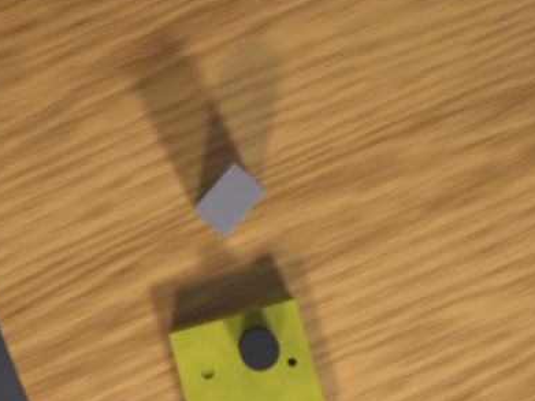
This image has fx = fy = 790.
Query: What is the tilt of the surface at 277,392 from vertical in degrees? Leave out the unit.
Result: 90
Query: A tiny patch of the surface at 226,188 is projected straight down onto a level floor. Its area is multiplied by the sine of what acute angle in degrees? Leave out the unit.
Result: 90
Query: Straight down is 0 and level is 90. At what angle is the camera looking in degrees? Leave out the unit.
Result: 5
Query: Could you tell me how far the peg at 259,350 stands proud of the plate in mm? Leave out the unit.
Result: 30
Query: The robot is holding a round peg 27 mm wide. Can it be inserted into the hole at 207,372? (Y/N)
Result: N
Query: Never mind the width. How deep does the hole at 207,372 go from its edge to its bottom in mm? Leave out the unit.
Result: 4
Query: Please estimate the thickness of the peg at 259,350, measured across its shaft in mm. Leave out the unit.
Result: 38
